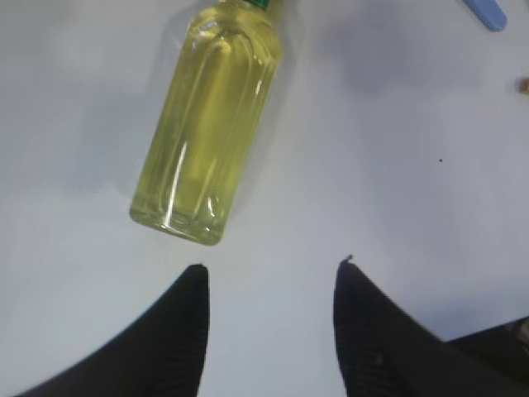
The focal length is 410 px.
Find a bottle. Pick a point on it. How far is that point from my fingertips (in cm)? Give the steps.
Where the fingertips would meet: at (272, 292), depth: about 12.0 cm
Bottle: at (232, 51), depth: about 24.2 cm
Forward = object depth - fingertip depth = 24.2 - 12.0 = 12.2 cm
Right of the fingertips: about -2.1 cm
Down from the fingertips: about -11.1 cm
Straight-line distance = sqrt(forward^2 + right^2 + down^2) = sqrt(12.2^2 + (-2.1)^2 + (-11.1)^2) = 16.6 cm
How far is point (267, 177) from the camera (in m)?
0.303
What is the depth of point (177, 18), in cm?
28.9
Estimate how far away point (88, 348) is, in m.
0.301
